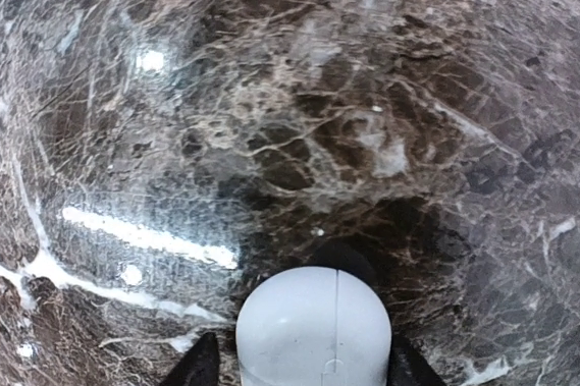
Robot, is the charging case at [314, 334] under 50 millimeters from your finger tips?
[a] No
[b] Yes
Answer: b
